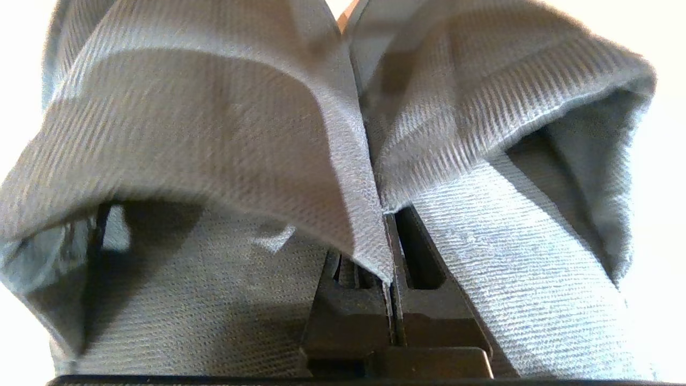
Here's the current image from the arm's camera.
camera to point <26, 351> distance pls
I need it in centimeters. 19.6 centimeters.
